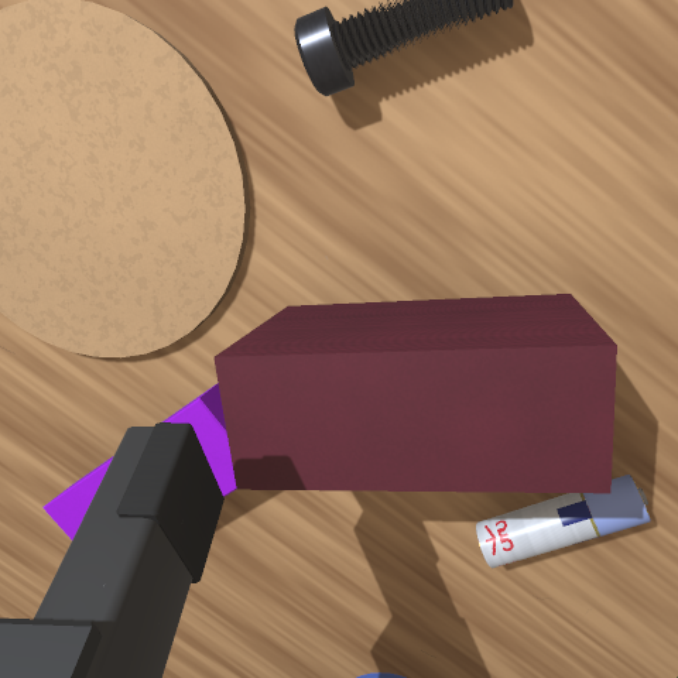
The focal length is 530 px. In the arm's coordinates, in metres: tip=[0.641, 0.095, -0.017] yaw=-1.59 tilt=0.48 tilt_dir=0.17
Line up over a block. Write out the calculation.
Block: pixel (423, 397)
Going straight down, the gripper lands at: (461, 442)
Gap right in the image ≈ -0.009 m
Gap up in the image ≈ 0.010 m
Image right, in the arm's axes = (cos(yaw), sin(yaw)) = (cos(-1.59), sin(-1.59)) = (-0.019, -1.000)
Image up, in the arm's axes = (-sin(yaw), cos(yaw)) = (1.000, -0.019)
Move = gap right * image right + gap up * image up = -0.009 * (-0.019, -1.000) + 0.010 * (1.000, -0.019) = (0.010, 0.009) m
New position = tip + move = (0.641, 0.095) + (0.010, 0.009) = (0.651, 0.104) m
Length of the move = sqrt(0.010^2 + 0.009^2) = 0.013 m
Already lined up (within 0.02 m)? 0.013 < 0.02, so yes
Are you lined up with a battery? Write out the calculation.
Battery: pixel (561, 523)
Going straight down, the gripper lands at: (461, 442)
Gap right in the image ≈ 0.030 m
Gap up in the image ≈ -0.043 m
Image right, in the arm's axes = (cos(yaw), sin(yaw)) = (cos(-1.59), sin(-1.59)) = (-0.019, -1.000)
Image up, in the arm's axes = (-sin(yaw), cos(yaw)) = (1.000, -0.019)
Move = gap right * image right + gap up * image up = 0.030 * (-0.019, -1.000) + (-0.043) * (1.000, -0.019) = (-0.044, -0.029) m
New position = tip + move = (0.641, 0.095) + (-0.044, -0.029) = (0.597, 0.066) m
Length of the move = sqrt((-0.044)^2 + (-0.029)^2) = 0.053 m
Lined up (within 0.02 m)? 0.053 >= 0.02, so no
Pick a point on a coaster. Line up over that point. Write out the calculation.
Coaster: pixel (89, 178)
Going straight down, the gripper lands at: (461, 442)
Gap right in the image ≈ -0.113 m
Gap up in the image ≈ 0.054 m
Image right, in the arm's axes = (cos(yaw), sin(yaw)) = (cos(-1.59), sin(-1.59)) = (-0.019, -1.000)
Image up, in the arm's axes = (-sin(yaw), cos(yaw)) = (1.000, -0.019)
Move = gap right * image right + gap up * image up = -0.113 * (-0.019, -1.000) + 0.054 * (1.000, -0.019) = (0.056, 0.112) m
New position = tip + move = (0.641, 0.095) + (0.056, 0.112) = (0.697, 0.207) m
Length of the move = sqrt(0.056^2 + 0.112^2) = 0.125 m
Already lined up (within 0.02 m)? 0.125 >= 0.02, so no
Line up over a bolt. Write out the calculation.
Bolt: pixel (375, 34)
Going straight down, the gripper lands at: (461, 442)
Gap right in the image ≈ -0.026 m
Gap up in the image ≈ 0.088 m
Image right, in the arm's axes = (cos(yaw), sin(yaw)) = (cos(-1.59), sin(-1.59)) = (-0.019, -1.000)
Image up, in the arm's axes = (-sin(yaw), cos(yaw)) = (1.000, -0.019)
Move = gap right * image right + gap up * image up = -0.026 * (-0.019, -1.000) + 0.088 * (1.000, -0.019) = (0.088, 0.024) m
New position = tip + move = (0.641, 0.095) + (0.088, 0.024) = (0.729, 0.119) m
Length of the move = sqrt(0.088^2 + 0.024^2) = 0.091 m
Already lined up (within 0.02 m)? 0.091 >= 0.02, so no
